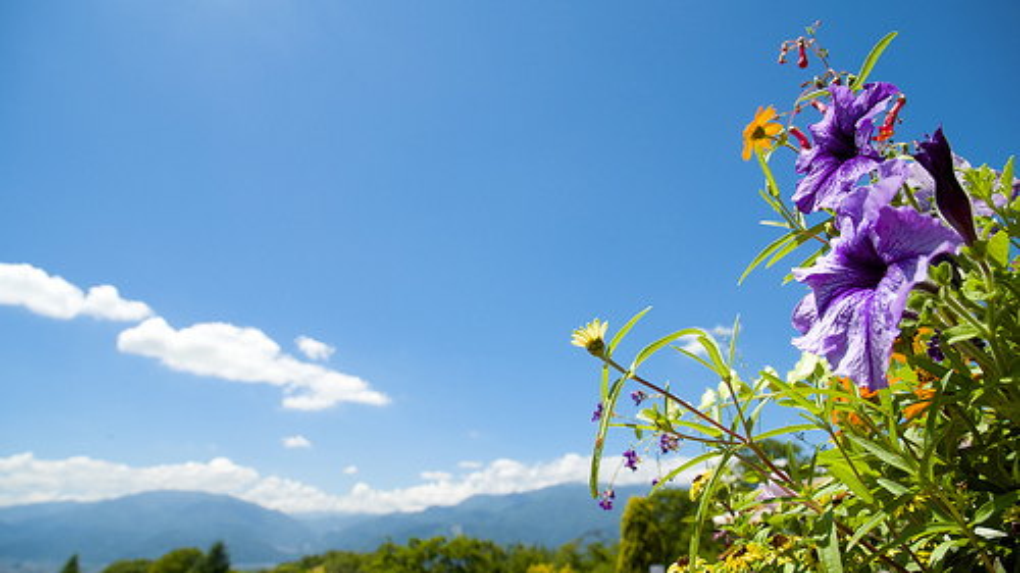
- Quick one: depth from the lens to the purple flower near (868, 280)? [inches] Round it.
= 10
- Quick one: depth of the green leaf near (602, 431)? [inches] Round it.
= 11
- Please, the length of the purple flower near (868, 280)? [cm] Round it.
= 8
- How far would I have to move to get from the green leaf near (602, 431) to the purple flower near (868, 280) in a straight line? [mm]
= 123
